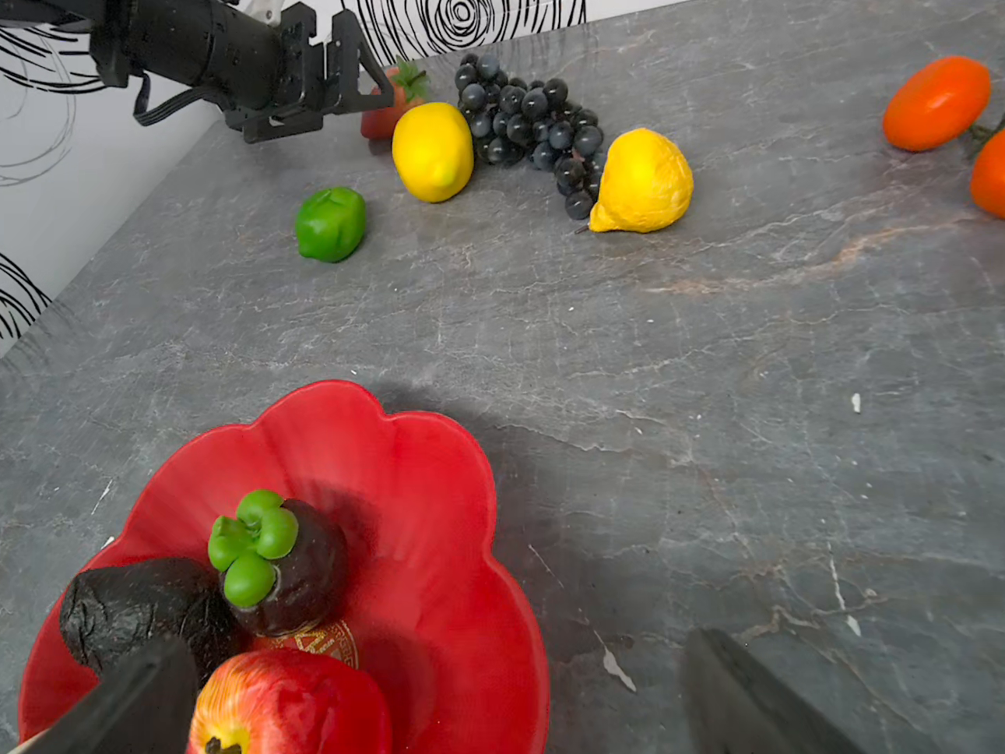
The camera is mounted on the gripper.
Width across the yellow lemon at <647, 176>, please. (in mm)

51 millimetres

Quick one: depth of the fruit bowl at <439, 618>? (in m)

0.24 metres

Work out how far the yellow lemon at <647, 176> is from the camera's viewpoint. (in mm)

294 millimetres

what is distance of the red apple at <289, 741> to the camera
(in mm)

171 millimetres

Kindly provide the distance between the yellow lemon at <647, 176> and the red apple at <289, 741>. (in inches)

12 inches

